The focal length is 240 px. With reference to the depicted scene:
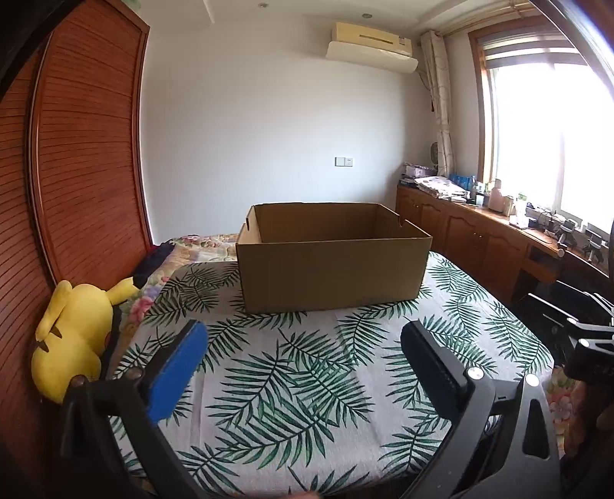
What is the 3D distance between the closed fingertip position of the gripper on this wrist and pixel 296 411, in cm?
15.5

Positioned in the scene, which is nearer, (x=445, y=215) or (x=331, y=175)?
(x=445, y=215)

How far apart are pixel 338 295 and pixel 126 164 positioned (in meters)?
1.15

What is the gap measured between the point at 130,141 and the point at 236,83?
1227 millimetres

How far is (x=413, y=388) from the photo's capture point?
229 millimetres

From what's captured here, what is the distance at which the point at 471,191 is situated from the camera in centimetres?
149.7

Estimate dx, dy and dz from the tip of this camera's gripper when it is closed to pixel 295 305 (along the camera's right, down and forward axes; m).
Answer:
(-0.016, 0.044, 0.233)

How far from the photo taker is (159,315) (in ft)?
1.12

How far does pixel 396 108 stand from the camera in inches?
73.82

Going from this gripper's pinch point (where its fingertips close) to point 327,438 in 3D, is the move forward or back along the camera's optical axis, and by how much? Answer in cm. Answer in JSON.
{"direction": "forward", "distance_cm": 5.0}

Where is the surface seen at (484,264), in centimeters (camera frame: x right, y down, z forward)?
(114.4, 5.9, 119.7)

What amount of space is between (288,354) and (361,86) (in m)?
2.31

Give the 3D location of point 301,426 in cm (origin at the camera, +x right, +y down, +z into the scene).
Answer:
(-0.4, 17.4, 19.4)

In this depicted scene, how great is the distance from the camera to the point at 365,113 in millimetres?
1876

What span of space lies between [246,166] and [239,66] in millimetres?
978

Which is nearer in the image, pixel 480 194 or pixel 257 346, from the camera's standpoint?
pixel 257 346

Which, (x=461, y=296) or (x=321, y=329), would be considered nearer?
(x=321, y=329)

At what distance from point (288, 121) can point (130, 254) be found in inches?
64.53

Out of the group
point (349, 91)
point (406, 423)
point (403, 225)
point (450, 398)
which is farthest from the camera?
point (349, 91)

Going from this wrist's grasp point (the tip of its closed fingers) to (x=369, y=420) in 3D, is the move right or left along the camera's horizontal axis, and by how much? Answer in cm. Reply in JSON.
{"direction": "right", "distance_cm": 6.7}

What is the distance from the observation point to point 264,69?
5.174ft

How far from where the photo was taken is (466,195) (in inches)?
59.27

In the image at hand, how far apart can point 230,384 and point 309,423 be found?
0.10 meters

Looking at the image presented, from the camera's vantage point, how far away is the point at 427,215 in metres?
1.79

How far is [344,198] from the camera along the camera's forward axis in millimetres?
2208

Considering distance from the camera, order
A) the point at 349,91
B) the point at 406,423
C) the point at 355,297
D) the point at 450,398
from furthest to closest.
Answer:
the point at 349,91 → the point at 355,297 → the point at 406,423 → the point at 450,398

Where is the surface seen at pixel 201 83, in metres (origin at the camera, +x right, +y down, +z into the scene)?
(-0.923, -1.517, 1.526)
